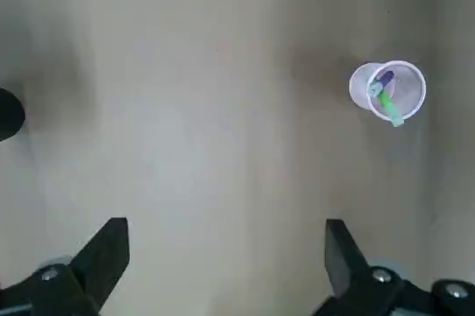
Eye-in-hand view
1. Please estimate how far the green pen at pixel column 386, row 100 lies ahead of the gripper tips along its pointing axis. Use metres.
0.386 metres.
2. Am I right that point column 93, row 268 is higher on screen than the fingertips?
No.
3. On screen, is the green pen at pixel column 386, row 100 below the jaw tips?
No.
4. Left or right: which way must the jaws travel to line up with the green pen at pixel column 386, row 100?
Right.
